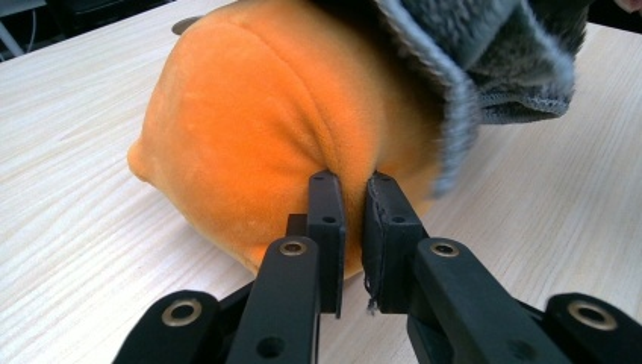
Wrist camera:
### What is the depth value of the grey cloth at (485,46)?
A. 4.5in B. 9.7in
A

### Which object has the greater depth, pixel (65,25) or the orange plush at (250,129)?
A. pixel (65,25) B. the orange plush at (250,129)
A

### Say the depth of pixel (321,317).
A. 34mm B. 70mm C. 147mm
C

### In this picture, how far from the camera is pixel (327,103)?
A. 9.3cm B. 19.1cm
A

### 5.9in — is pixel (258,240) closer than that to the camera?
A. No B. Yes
B

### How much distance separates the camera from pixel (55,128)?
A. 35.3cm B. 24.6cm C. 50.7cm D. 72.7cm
B

